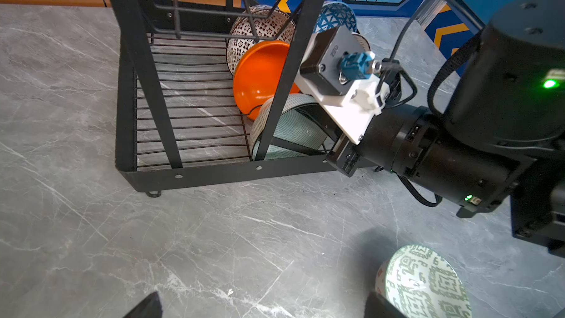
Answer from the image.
> Sweeping your eyes across from the right edge, would the dish rack at (x=183, y=127) be seen after or before the midpoint?
after
> Which side border of the image, left or right, has less space between it and the dish rack at (x=183, y=127)?
left
> Someone directly in front of the camera, looking back at it, wants to face the grey-green patterned bowl at (x=417, y=281). Should they turn left or right?
left
> Going by the picture, should the grey-green patterned bowl at (x=417, y=281) be shifted left or right to make it less off-centre?
left
